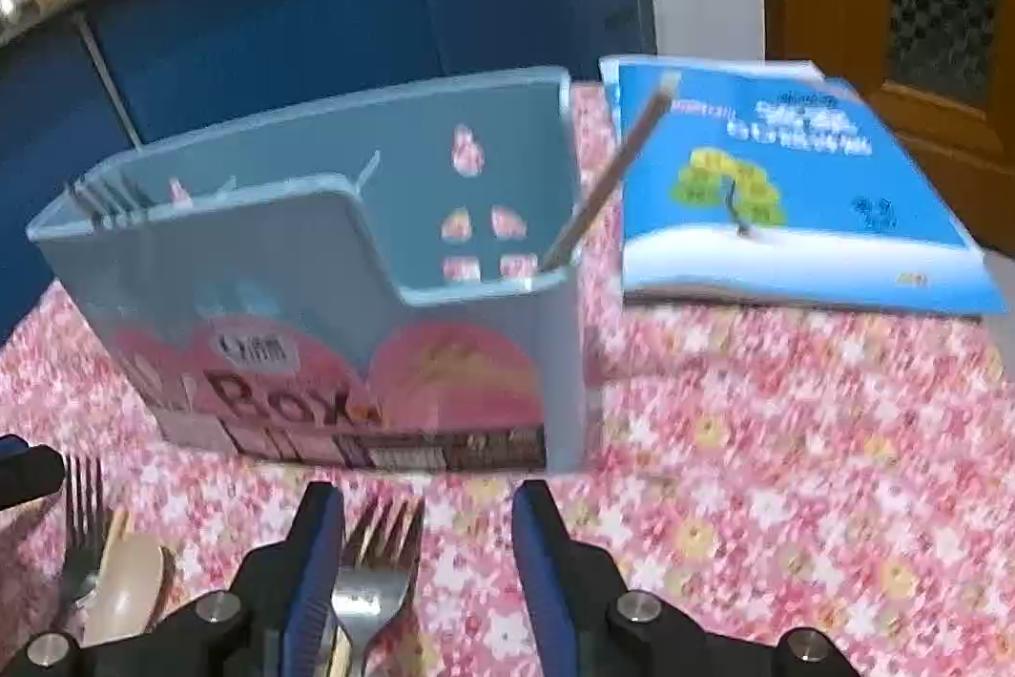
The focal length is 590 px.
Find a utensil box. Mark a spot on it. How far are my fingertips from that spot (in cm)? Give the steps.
Where the fingertips would meet: at (428, 512), depth ~ 12.9 cm
Utensil box: at (318, 283), depth ~ 15.0 cm
Ahead = object depth - fingertip depth = 15.0 - 12.9 = 2.1 cm
Right of the fingertips ~ -2.8 cm
Down from the fingertips ~ -5.4 cm
Distance = sqrt(ahead**2 + right**2 + down**2) = sqrt(2.1**2 + (-2.8)**2 + (-5.4)**2) = 6.4 cm
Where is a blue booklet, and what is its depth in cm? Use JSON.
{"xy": [768, 187], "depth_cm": 25.4}
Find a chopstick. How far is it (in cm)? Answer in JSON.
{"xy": [657, 106], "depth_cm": 9.5}
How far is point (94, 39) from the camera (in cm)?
48.4
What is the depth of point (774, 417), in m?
0.18
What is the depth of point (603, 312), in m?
0.24
